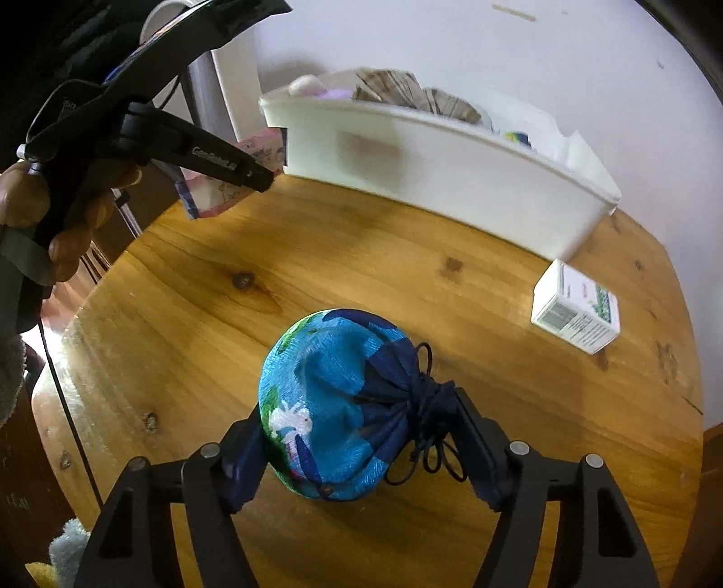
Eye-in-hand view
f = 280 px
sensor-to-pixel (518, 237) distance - 19.0 cm
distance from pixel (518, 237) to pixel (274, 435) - 21.1 cm
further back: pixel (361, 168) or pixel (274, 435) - Pixel (361, 168)
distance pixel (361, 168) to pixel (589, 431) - 25.3 cm
